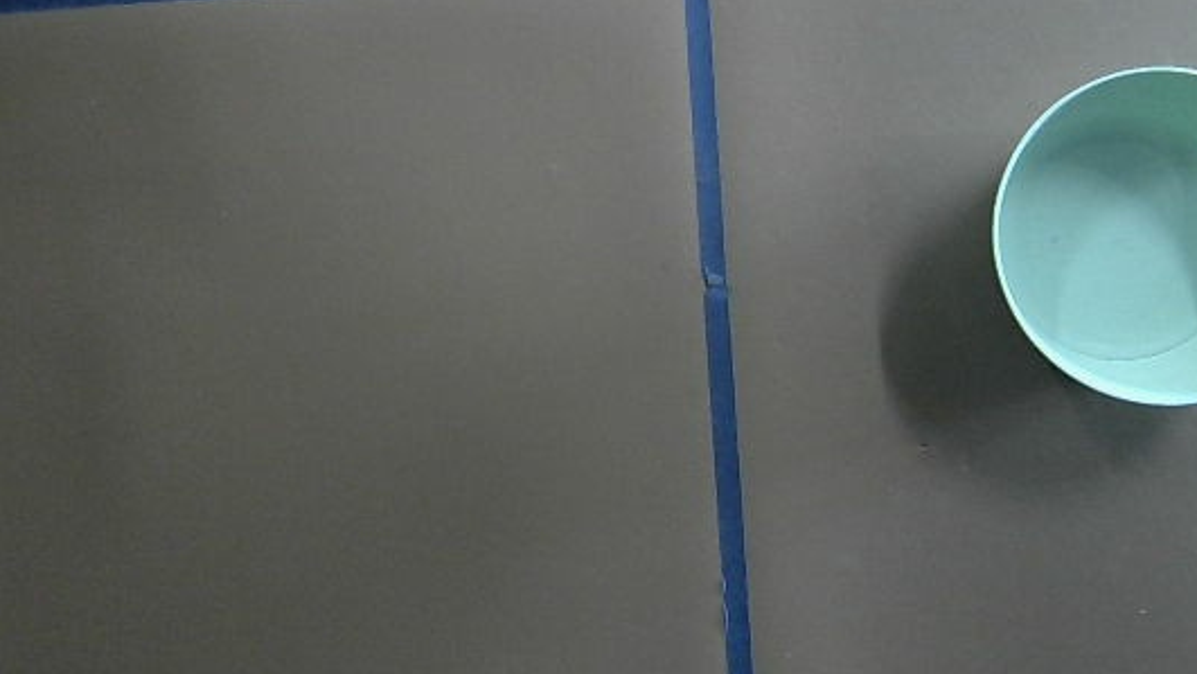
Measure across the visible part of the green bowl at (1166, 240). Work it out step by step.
Physical size ≈ 12.1 cm
Edges: (1164, 68), (1164, 404)
Apparent size = 404 - 68 = 336 px
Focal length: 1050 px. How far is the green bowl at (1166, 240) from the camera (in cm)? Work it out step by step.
Depth = focal length × physical size / apparent size = 1050 × 12.1 / 336 = 37.8 cm
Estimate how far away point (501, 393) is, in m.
0.418
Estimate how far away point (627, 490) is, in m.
0.415
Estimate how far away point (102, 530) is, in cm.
41.8
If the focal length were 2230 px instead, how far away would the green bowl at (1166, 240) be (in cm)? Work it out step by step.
Depth = focal length × physical size / apparent size = 2230 × 12.1 / 336 = 80.3 cm
